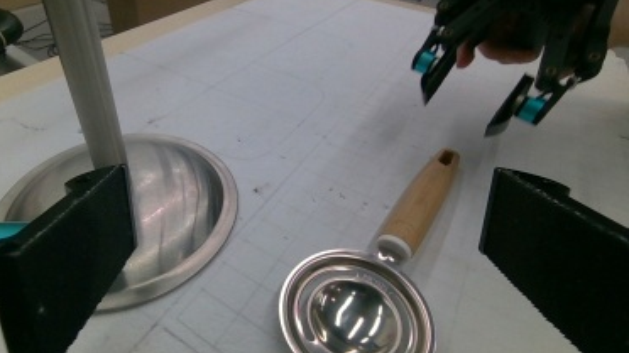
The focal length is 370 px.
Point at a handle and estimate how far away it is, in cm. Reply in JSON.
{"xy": [411, 217], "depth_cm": 21.6}
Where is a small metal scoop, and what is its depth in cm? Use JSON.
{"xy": [354, 311], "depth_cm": 18.6}
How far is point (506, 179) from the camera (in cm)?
8.6
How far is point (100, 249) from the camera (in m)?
0.077
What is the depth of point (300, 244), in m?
0.222
